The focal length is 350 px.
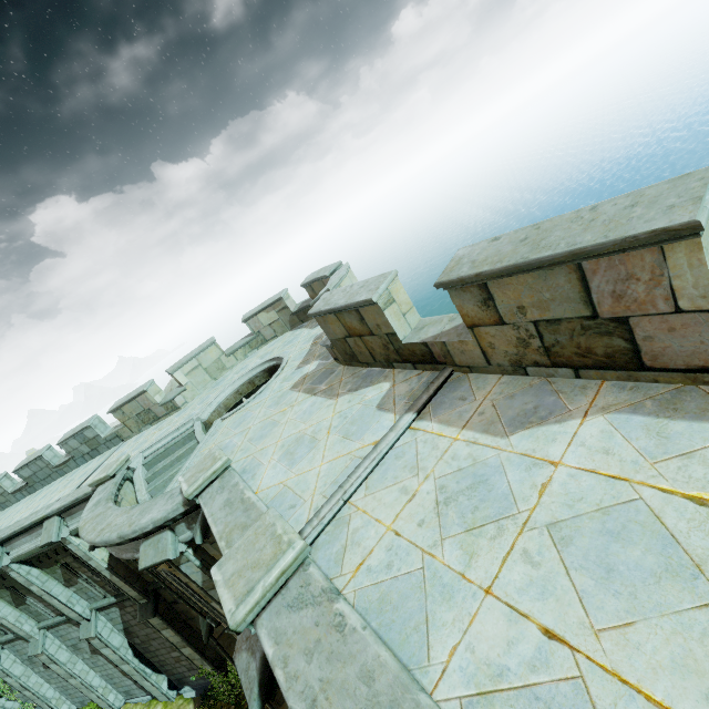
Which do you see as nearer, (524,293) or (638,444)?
(638,444)

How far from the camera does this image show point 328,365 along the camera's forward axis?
862cm

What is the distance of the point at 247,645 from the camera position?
3.78 m

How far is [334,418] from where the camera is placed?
20.1 feet

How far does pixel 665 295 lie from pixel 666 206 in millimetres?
642

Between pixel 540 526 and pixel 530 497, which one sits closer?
pixel 540 526

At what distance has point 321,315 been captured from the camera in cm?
704

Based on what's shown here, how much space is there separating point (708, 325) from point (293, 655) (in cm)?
405

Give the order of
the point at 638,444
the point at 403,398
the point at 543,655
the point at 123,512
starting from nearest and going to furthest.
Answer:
the point at 543,655 → the point at 638,444 → the point at 403,398 → the point at 123,512

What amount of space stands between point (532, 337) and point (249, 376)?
10752 millimetres

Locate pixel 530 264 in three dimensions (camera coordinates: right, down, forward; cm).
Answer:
(159, -82, 320)

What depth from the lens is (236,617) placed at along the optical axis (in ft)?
10.4

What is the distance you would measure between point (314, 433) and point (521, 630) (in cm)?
422

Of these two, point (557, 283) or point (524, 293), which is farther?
point (524, 293)

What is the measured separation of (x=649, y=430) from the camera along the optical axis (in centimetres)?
287

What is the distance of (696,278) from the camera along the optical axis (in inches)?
98.1

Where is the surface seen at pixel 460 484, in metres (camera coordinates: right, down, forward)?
(1.04, 1.28, 3.47)

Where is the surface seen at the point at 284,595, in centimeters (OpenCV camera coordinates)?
(-66, 227, 335)

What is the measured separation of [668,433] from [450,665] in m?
2.35

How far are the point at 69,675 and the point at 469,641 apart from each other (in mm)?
22695

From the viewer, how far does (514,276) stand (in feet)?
11.4

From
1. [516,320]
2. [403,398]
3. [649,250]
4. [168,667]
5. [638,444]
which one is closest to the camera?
[649,250]

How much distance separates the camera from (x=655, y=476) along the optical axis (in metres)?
2.56
